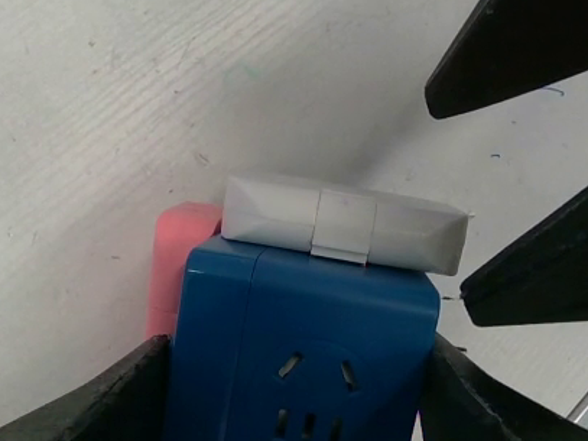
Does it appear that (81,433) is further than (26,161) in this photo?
No

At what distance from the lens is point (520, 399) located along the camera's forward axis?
0.309 ft

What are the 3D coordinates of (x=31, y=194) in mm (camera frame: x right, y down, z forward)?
(-93, -9, 206)

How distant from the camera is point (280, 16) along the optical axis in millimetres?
234

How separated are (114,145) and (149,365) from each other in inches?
4.50

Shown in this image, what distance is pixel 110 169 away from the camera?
21.4cm

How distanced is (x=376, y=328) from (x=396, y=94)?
0.150m

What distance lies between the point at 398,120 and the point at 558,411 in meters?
0.165

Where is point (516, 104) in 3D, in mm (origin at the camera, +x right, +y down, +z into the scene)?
(107, -55, 266)

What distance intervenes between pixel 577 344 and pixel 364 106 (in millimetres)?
162

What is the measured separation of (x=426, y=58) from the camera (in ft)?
0.830

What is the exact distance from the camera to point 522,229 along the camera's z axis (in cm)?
26.5

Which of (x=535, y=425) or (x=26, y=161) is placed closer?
(x=535, y=425)

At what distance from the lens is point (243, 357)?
0.126 metres

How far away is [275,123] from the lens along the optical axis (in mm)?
232

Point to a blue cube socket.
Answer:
[296, 379]

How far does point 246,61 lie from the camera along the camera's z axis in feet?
0.753
